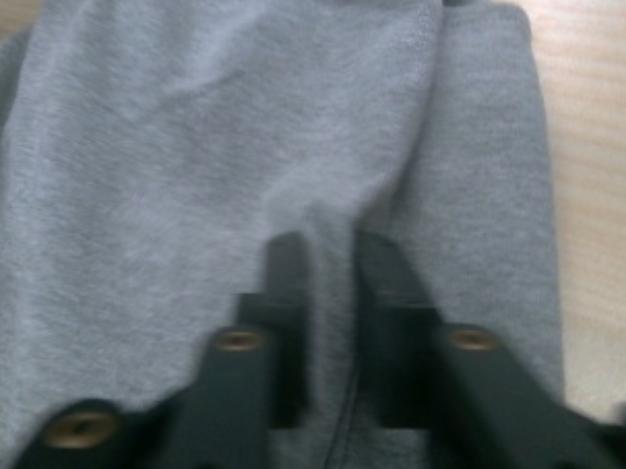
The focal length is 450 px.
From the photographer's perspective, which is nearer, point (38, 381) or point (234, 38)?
point (38, 381)

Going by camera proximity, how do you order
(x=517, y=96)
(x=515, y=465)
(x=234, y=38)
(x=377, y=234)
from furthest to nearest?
(x=234, y=38)
(x=517, y=96)
(x=377, y=234)
(x=515, y=465)

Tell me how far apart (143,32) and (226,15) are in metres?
0.033

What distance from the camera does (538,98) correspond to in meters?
0.123

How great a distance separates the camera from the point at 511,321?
0.093 m

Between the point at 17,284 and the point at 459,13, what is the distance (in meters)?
0.165

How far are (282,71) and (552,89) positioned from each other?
0.089 meters

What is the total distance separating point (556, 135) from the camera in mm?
142

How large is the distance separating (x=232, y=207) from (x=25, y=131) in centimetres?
9.9

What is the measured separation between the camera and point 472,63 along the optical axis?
136mm

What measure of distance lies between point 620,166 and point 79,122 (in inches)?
6.90

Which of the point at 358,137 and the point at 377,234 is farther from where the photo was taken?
the point at 358,137

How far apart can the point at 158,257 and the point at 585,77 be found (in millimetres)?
146

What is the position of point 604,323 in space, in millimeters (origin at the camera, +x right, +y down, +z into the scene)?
(72, 22, 115)

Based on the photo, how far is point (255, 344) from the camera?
0.067 meters

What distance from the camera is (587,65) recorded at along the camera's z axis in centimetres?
15.2

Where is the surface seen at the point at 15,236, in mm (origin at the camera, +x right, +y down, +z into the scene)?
(-100, 1, 144)

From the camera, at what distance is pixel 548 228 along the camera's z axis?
0.101 metres

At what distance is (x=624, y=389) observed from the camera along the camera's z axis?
10.7cm

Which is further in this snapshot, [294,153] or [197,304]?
[294,153]

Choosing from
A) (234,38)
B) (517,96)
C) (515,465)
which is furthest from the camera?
(234,38)

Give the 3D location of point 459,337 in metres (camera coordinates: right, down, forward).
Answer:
(0.022, 0.016, 0.070)

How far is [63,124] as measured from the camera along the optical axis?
0.156 m
